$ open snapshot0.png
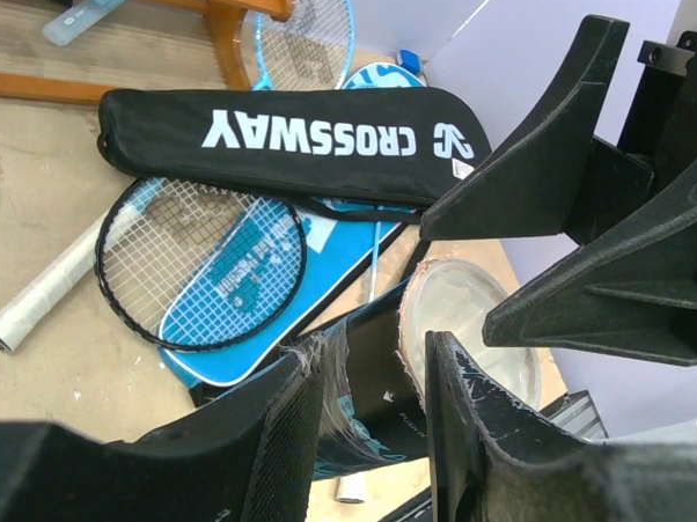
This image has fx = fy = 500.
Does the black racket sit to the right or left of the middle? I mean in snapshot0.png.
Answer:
left
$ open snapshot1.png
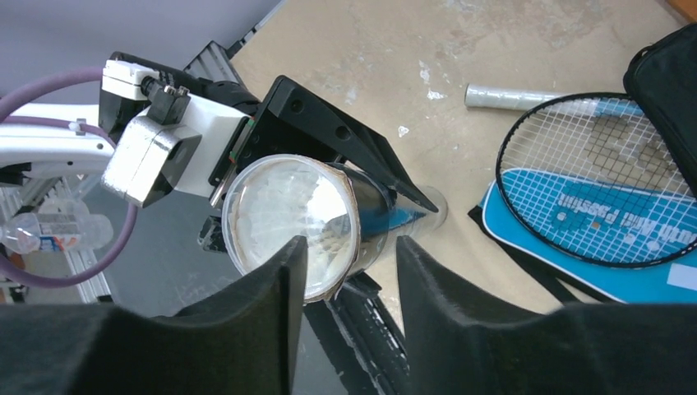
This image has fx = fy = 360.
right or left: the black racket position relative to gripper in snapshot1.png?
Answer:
right
